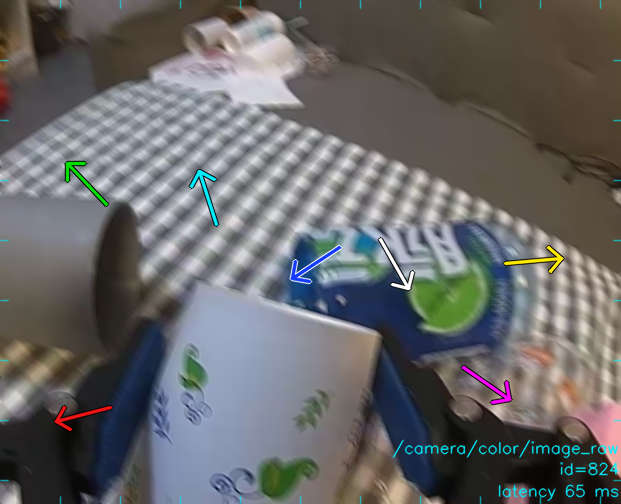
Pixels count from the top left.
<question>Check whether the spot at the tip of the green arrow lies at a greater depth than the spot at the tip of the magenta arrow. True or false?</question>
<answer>true</answer>
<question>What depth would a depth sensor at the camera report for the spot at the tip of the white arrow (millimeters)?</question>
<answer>149mm</answer>
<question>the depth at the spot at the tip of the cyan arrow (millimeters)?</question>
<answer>269mm</answer>
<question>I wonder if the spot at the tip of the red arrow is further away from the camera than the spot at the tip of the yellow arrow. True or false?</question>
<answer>false</answer>
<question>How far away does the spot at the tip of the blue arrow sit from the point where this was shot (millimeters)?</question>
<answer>195mm</answer>
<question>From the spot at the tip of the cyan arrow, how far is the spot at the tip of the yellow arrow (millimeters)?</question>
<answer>283mm</answer>
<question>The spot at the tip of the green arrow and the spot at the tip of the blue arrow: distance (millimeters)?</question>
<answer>194mm</answer>
